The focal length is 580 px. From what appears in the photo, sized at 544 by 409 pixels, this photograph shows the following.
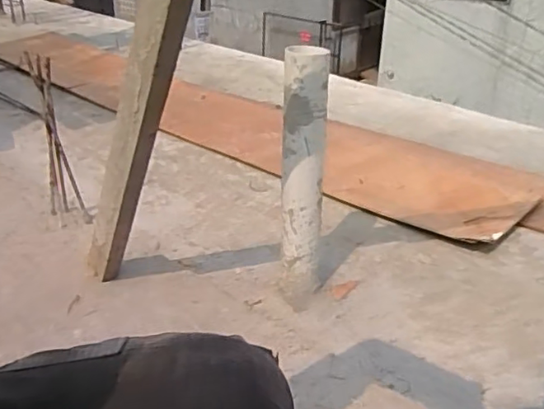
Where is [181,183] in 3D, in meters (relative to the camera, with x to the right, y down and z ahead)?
(-0.256, -0.060, 1.638)

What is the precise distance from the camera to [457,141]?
2008 mm

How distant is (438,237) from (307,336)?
49.8cm

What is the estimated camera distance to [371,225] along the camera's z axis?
1.43 m

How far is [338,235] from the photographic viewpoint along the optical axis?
1378 millimetres

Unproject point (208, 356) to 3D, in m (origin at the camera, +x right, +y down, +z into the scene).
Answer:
(-0.041, 0.098, 0.372)

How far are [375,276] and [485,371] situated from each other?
0.31 metres

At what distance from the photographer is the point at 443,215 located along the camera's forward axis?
1428mm

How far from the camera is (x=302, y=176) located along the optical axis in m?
1.05

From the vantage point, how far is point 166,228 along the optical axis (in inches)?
55.76

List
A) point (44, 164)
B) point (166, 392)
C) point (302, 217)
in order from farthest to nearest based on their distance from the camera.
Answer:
point (44, 164) > point (302, 217) > point (166, 392)

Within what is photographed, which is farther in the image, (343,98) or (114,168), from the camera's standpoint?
(343,98)

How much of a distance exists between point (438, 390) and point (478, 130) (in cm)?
137.7

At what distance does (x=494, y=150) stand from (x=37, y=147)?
1535 mm

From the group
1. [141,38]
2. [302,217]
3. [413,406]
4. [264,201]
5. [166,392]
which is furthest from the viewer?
[264,201]

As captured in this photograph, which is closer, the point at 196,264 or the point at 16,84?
the point at 196,264

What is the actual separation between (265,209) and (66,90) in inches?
53.10

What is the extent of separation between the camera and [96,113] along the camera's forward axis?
2.17m

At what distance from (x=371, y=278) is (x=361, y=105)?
125.2 centimetres

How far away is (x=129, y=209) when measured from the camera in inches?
39.84

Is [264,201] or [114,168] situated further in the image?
[264,201]

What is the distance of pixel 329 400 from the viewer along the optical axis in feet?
2.90

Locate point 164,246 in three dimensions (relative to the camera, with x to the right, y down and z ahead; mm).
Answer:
(-252, 97, 1350)
